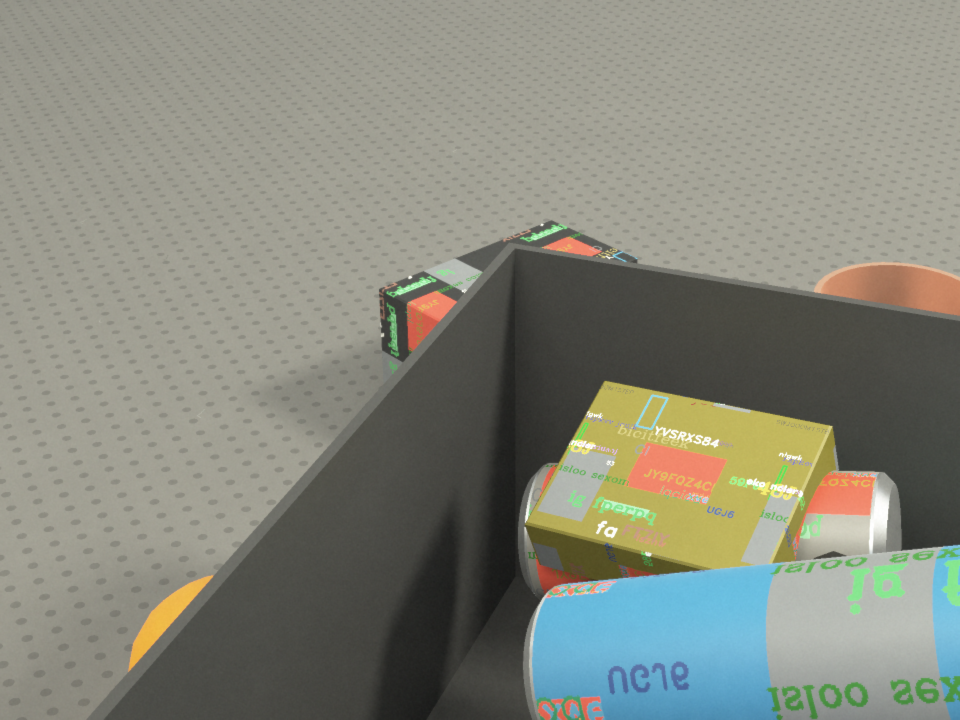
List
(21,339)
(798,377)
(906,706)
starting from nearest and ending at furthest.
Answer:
(906,706)
(798,377)
(21,339)

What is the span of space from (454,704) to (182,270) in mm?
449

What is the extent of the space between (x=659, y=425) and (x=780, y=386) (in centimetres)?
7.5

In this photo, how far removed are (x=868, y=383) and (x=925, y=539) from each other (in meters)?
0.073

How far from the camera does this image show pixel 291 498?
499 millimetres

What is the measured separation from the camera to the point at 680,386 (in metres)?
0.653

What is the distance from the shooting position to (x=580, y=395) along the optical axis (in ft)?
2.211

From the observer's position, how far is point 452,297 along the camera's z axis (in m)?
0.830

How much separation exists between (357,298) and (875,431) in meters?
0.428

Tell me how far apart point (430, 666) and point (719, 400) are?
0.159 meters

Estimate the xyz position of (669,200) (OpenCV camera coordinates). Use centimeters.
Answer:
(13.1, -11.0, 110.5)

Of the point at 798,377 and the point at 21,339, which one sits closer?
the point at 798,377

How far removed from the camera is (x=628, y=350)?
2.148 ft

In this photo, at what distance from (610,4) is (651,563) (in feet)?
3.376

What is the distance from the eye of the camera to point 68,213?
1.099m

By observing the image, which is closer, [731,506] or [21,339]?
[731,506]

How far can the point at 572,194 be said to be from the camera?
1.116 m

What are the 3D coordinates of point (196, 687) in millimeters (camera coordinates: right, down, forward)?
(-81, 94, 458)

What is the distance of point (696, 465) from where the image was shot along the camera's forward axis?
568 mm

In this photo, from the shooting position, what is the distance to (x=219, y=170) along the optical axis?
1.161m

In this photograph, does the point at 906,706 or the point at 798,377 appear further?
the point at 798,377

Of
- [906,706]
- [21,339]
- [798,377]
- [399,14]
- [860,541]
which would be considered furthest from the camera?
[399,14]

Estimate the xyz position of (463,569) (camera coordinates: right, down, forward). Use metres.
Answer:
(-0.007, 0.087, 0.663)
